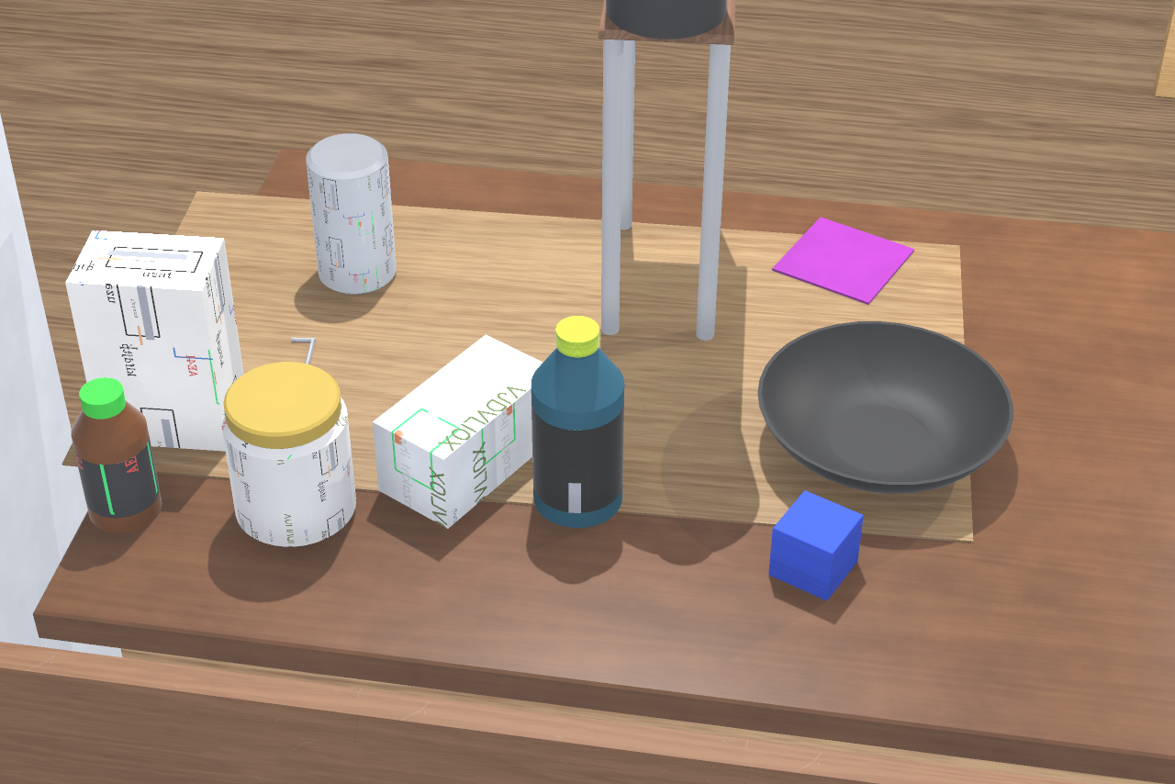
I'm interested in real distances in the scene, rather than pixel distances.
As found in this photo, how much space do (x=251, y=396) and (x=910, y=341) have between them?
51.9cm

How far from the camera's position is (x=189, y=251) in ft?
4.597

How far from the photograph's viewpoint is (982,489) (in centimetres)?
143.6

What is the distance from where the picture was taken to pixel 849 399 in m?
1.505

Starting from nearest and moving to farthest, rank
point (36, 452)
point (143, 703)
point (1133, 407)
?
1. point (143, 703)
2. point (1133, 407)
3. point (36, 452)

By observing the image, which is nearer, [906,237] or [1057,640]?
[1057,640]

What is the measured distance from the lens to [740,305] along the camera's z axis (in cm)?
160.6

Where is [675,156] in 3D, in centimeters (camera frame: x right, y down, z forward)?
(15.0, -40.2, 328.7)

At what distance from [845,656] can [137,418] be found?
523mm

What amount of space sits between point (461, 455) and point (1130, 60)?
8.237ft

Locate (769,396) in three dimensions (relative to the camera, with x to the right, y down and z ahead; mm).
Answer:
(139, 3, 1466)

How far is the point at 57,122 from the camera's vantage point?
3367 mm

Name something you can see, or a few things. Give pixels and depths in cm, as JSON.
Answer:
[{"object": "bottle", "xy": [577, 429], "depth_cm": 134.0}, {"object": "bowl", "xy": [885, 406], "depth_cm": 150.0}]

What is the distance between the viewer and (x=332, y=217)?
5.130 ft

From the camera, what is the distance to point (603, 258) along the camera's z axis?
60.20 inches

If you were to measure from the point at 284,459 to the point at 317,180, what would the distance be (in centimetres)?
31.2

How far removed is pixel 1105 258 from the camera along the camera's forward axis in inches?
65.41

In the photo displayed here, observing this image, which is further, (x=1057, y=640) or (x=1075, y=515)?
(x=1075, y=515)
